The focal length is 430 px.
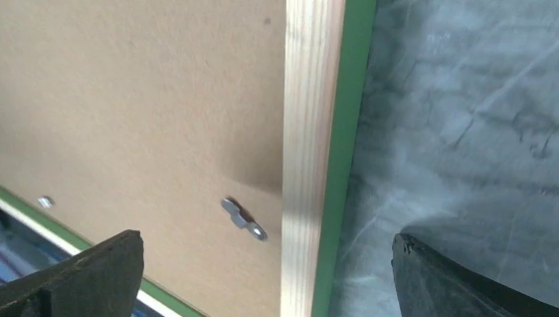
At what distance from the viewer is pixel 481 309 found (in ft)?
0.261

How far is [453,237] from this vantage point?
0.136 m

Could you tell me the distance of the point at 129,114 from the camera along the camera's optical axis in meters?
0.183

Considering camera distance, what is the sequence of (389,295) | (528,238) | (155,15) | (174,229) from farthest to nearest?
(174,229) > (389,295) > (155,15) > (528,238)

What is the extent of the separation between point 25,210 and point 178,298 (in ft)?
0.504

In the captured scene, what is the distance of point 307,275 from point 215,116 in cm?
6.7

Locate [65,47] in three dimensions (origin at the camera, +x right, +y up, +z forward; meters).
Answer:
(-0.090, 0.046, 0.184)

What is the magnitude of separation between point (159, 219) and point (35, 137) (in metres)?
0.096

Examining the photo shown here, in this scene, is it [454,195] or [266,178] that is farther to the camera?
[266,178]

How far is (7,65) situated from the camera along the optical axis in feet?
0.730

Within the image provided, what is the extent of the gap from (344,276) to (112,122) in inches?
4.79

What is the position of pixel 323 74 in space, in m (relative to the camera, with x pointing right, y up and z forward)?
(0.011, 0.021, 0.108)

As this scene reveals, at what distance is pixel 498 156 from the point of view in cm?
11.4

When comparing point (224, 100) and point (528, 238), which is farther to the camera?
point (224, 100)

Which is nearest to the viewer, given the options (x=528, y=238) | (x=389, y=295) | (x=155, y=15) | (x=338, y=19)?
(x=338, y=19)

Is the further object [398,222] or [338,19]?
[398,222]

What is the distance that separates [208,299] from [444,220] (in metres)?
0.152

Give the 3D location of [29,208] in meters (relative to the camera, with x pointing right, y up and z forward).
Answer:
(-0.192, -0.039, 0.328)

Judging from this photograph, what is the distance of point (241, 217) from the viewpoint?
174mm

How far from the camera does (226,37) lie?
0.433ft

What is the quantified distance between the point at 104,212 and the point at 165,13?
0.507ft

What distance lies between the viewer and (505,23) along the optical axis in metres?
0.098

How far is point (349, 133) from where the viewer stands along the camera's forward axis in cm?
13.0
